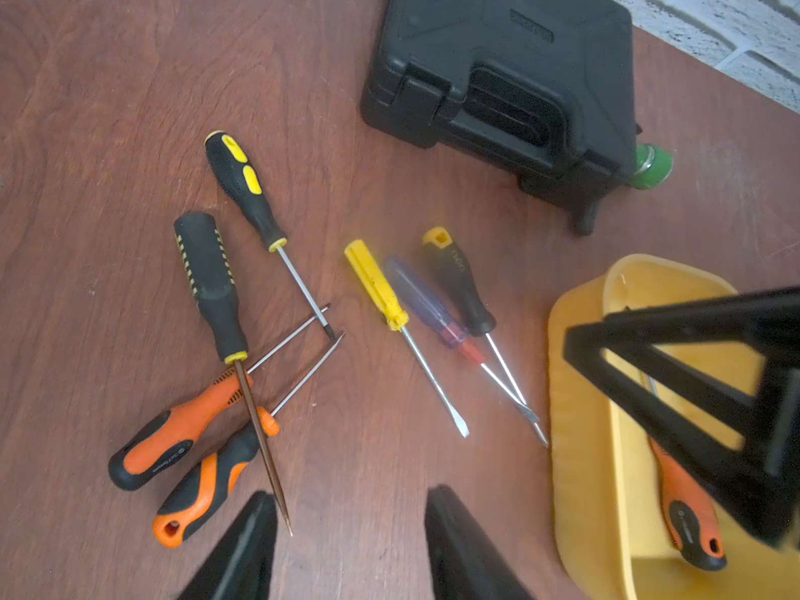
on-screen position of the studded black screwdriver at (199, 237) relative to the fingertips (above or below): above
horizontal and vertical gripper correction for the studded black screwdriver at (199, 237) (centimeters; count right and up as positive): -9.6, 2.8
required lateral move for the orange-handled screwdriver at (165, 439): left
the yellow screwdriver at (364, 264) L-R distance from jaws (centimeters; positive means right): 0.6
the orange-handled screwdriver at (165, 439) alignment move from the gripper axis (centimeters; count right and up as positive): -10.2, -5.5
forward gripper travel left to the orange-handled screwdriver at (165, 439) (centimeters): 7.1
